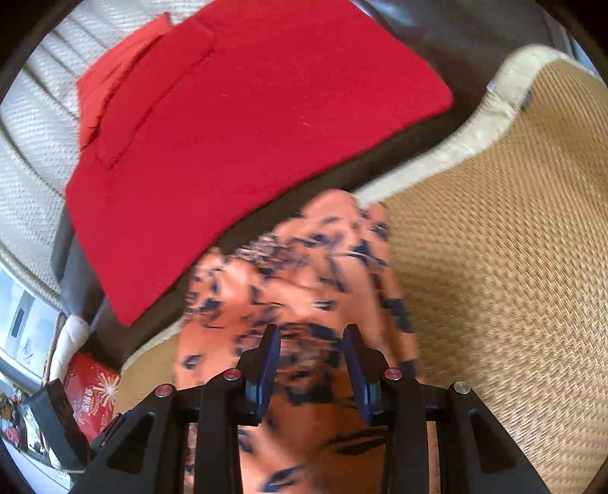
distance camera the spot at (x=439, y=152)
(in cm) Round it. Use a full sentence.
Seen from the camera, the spot at (x=439, y=152) lies at a depth of 24 centimeters.
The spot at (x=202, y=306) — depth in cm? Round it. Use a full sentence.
The distance from the camera to the spot at (x=202, y=306) is 22 centimeters.
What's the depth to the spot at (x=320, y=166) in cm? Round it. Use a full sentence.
From where the picture was taken, the spot at (x=320, y=166) is about 32 centimeters away.
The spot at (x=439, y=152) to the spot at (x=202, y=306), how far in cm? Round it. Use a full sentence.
The straight-line distance between the spot at (x=439, y=152) and the spot at (x=202, y=306) is 34 centimeters.
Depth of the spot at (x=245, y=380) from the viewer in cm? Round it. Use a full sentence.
The distance from the camera to the spot at (x=245, y=380) is 8 centimeters.
